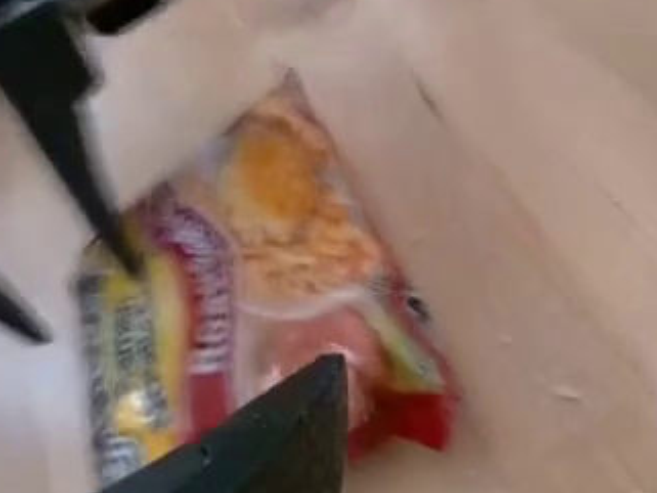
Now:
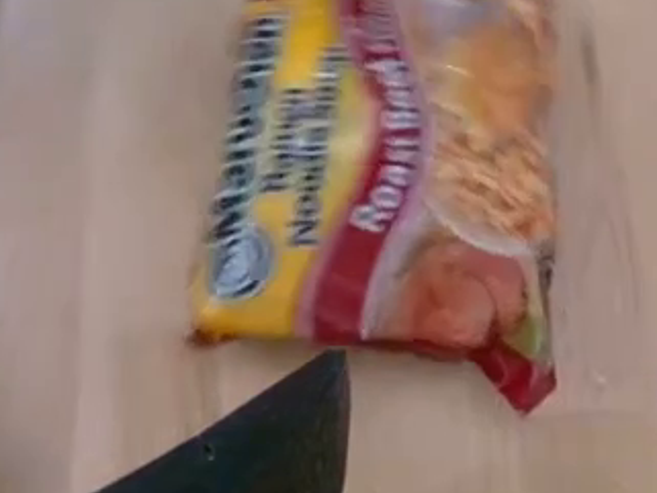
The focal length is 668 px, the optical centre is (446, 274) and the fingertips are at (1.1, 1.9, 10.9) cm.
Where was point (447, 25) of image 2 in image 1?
[216, 164]
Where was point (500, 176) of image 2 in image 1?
[314, 247]
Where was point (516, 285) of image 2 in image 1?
[361, 327]
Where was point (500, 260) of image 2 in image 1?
[335, 315]
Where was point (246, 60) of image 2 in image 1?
[87, 300]
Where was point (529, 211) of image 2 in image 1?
[351, 258]
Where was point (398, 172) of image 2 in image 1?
[218, 303]
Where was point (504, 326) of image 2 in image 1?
[377, 376]
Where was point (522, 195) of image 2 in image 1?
[339, 248]
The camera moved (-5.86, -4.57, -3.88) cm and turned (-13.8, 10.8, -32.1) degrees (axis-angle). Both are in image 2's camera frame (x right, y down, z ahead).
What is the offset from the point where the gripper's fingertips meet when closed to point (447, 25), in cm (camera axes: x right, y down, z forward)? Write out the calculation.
Match in image 1: (216, 164)
Lens distortion: small
With the camera's turn undone = (216, 164) rotated by (13.8, -10.8, 32.1) degrees = (203, -188)
Parallax in x = 203 - 447 = -244 px
Pixels from centre = 203 - 446 = -243 px
Depth = (focal length * move right - pixels from centre * move ahead) / parallax = (668 * (-5.86) - (-243) * (-3.88)) / (-244) = (-3914.48 - 942.84) / (-244) = -4857.32 / (-244) = 19.9 cm
Right of the camera = (x - centre x) * depth / focal length = (447 - 446) * 19.9 / 668 = 0.0 cm
Down from the camera = (y - centre y) * depth / focal length = (25 - 274) * 19.9 / 668 = -7.4 cm
Offset = (right, down, depth) - fingertips = (0.0, -7.4, 19.9) - (1.1, 1.9, 10.9) = (-1.1, -9.3, 9.0) cm
Would the fingertips close on that exact spot? no
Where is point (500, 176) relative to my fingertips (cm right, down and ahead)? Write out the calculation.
Match in image 1: (314, 247)
Lens distortion: small
With the camera's turn undone = (314, 247) rotated by (13.8, -10.8, 32.1) degrees = (258, -29)
Parallax in x = 258 - 500 = -242 px
Pixels from centre = 258 - 446 = -188 px
Depth = (focal length * move right - pixels from centre * move ahead) / parallax = (668 * (-5.86) - (-188) * (-3.88)) / (-242) = (-3914.48 - 729.44) / (-242) = -4643.92 / (-242) = 19.2 cm
Right of the camera = (x - centre x) * depth / focal length = (500 - 446) * 19.2 / 668 = 1.6 cm
Down from the camera = (y - centre y) * depth / focal length = (176 - 274) * 19.2 / 668 = -2.8 cm
Offset = (right, down, depth) - fingertips = (1.6, -2.8, 19.2) - (1.1, 1.9, 10.9) = (0.5, -4.7, 8.3) cm
Would the fingertips close on that exact spot? no
